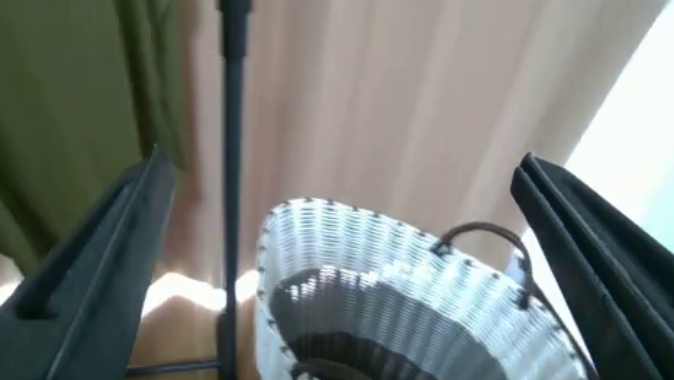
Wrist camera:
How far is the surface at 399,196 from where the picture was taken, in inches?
43.5 inches

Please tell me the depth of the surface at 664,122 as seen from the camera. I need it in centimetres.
85.9 centimetres

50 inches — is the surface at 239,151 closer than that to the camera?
yes

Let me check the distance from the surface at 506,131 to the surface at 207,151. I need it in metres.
0.639 metres

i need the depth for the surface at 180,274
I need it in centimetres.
108.3 centimetres

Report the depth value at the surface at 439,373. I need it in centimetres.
80.2 centimetres

